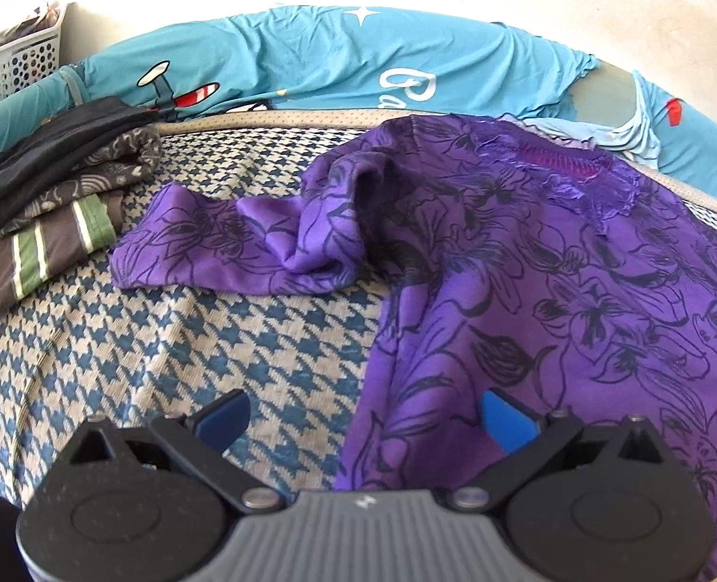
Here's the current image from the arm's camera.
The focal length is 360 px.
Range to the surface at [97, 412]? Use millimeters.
Depth: 151 mm.
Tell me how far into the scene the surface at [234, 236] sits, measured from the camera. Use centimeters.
Approximately 26.1 cm.
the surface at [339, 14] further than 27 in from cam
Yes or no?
no
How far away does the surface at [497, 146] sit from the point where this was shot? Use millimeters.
Around 369 mm.
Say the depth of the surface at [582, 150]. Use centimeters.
It's roughly 38.2 cm from the lens.
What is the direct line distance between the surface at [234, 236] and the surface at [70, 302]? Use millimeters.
That's roughly 145 mm.
